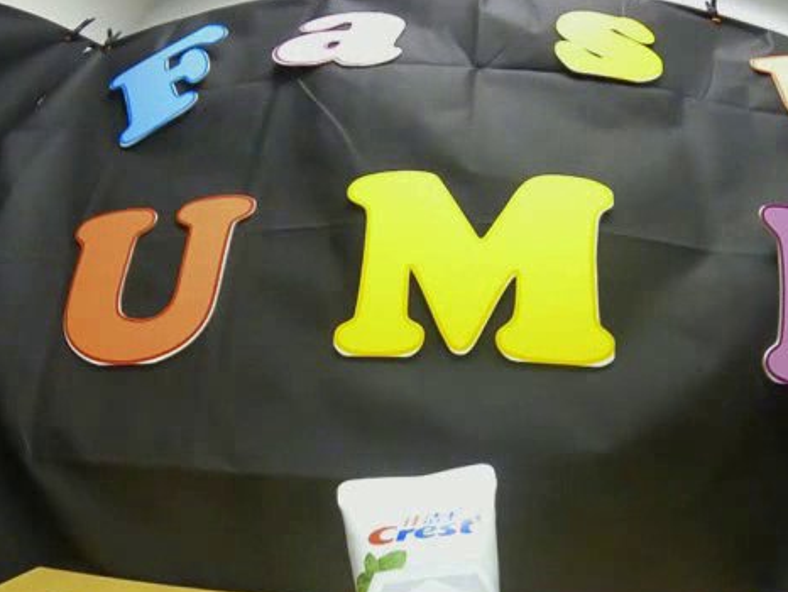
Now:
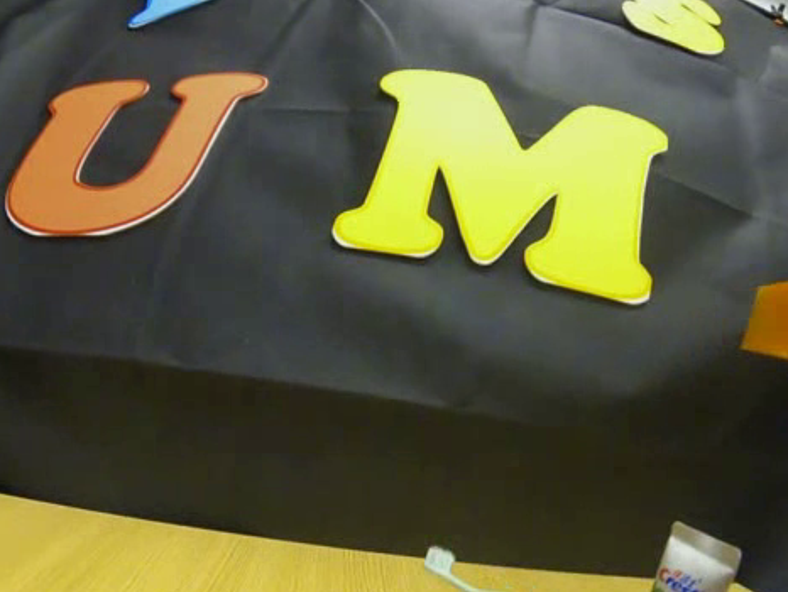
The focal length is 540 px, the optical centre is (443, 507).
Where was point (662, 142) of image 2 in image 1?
[607, 199]
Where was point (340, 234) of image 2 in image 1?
[340, 344]
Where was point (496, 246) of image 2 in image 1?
[469, 335]
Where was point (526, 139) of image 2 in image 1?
[481, 226]
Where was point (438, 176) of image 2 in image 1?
[411, 278]
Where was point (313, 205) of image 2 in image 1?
[315, 319]
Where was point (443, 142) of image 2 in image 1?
[410, 245]
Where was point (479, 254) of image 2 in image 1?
[456, 346]
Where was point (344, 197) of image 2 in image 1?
[338, 309]
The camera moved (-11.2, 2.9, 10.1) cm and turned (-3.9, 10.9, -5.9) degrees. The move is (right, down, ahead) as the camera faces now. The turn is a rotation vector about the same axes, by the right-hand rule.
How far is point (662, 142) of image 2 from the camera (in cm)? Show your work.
Match in image 1: (607, 199)
Lens distortion: too large to triangulate
Depth by eye ≈ 47.6 cm
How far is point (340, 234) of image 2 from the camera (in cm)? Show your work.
Match in image 1: (340, 344)
Lens distortion: too large to triangulate
Depth by eye ≈ 47.5 cm
